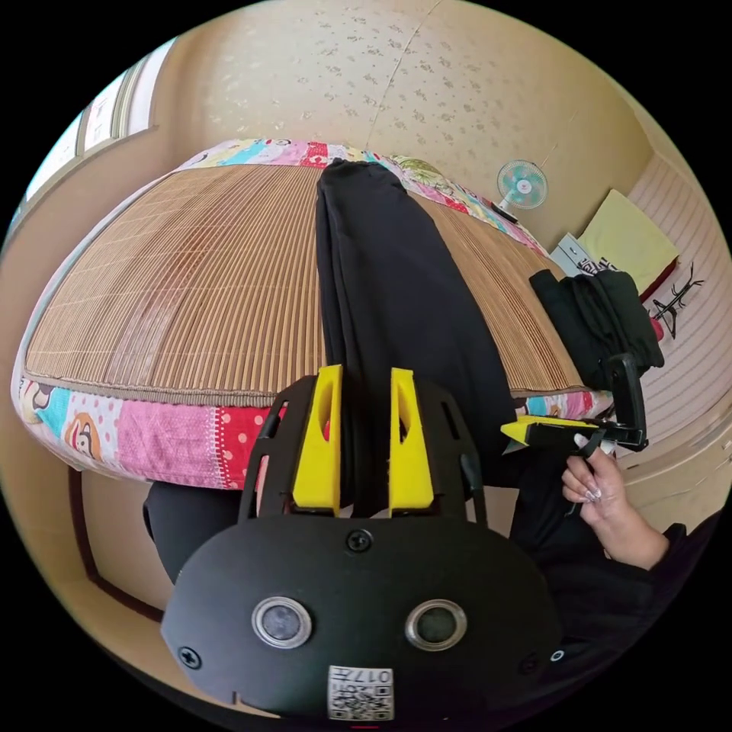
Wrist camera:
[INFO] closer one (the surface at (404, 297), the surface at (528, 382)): the surface at (404, 297)
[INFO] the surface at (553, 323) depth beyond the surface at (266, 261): 26 cm
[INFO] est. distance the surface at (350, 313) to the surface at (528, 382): 38 cm
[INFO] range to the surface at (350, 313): 28 cm
